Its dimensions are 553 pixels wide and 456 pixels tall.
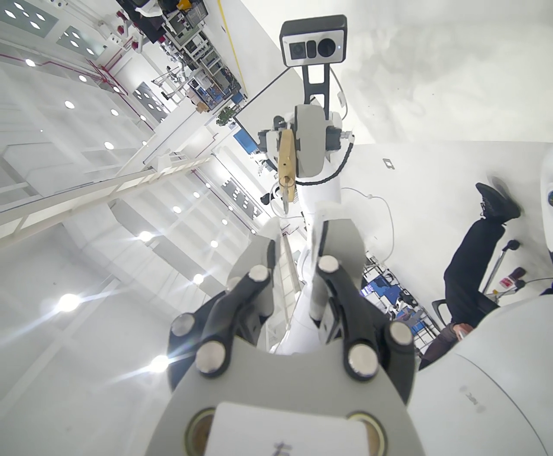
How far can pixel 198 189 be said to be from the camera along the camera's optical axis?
6.09m

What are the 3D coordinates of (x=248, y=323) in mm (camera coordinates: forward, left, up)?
(80, 12, -43)

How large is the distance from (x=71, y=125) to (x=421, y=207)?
5.74m

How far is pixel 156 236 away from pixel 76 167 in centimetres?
178.5

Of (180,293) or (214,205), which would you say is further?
(214,205)

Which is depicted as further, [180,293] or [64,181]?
[180,293]

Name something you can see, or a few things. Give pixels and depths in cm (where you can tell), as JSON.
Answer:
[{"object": "padlock", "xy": [284, 159], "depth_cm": 15.4}, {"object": "silver key", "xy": [286, 199]}]

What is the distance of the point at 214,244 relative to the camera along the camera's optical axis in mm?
5221

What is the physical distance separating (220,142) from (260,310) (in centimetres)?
655.5

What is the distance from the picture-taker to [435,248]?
7.428 feet

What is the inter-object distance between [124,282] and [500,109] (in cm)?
447.2

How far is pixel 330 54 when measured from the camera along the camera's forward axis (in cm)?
22.2

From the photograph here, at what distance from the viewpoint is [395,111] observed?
12.83 inches

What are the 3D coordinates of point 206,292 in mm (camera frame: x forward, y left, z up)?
(4381, 1572, -1660)

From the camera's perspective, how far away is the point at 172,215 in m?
4.73

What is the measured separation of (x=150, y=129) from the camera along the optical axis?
222.69 inches

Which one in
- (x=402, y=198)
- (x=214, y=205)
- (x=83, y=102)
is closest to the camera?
(x=402, y=198)

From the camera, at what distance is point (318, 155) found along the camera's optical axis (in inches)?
7.44
